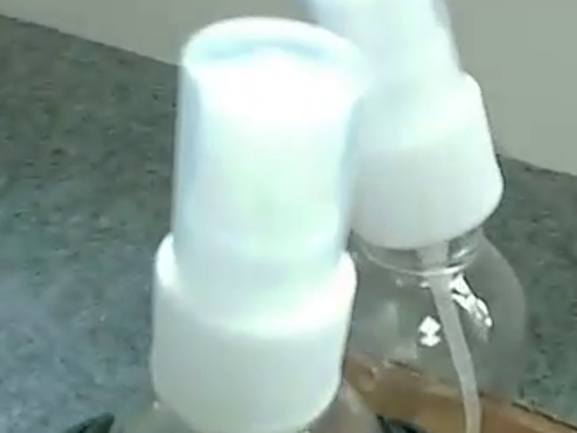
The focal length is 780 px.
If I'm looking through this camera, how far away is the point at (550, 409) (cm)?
Maybe 21.8 cm.
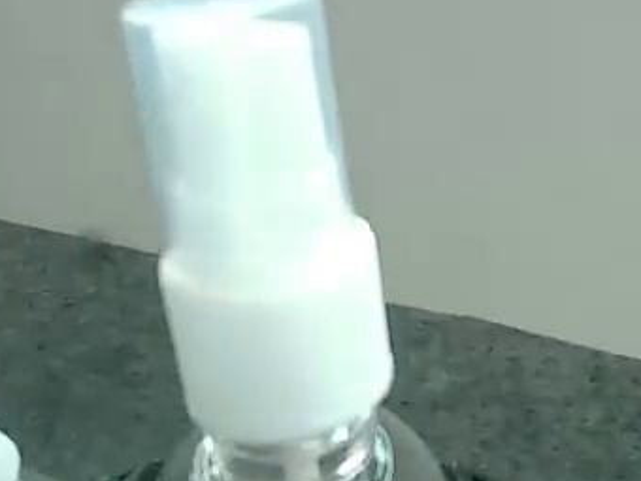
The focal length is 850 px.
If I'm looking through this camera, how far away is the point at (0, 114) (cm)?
Maybe 34.9 cm.
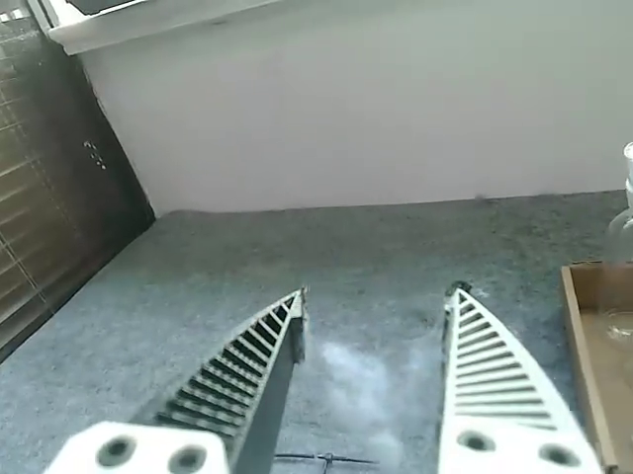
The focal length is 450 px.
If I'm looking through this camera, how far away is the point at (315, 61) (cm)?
Maybe 45.8 cm.
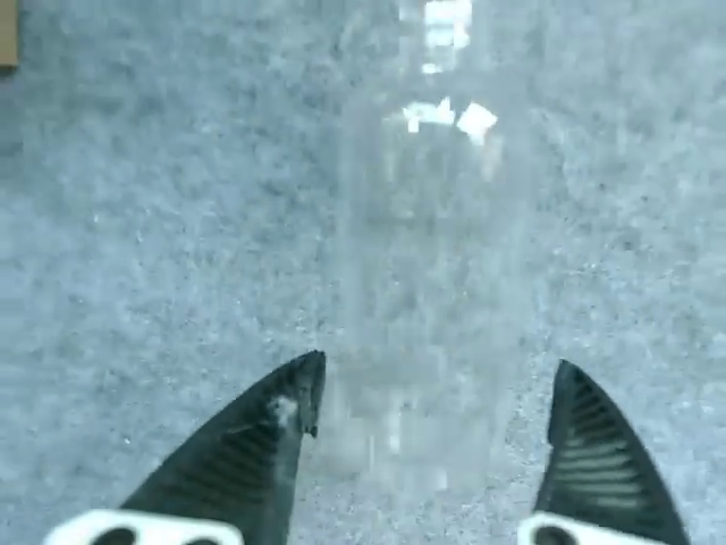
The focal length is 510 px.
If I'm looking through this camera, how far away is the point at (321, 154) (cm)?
Maybe 15.0 cm.
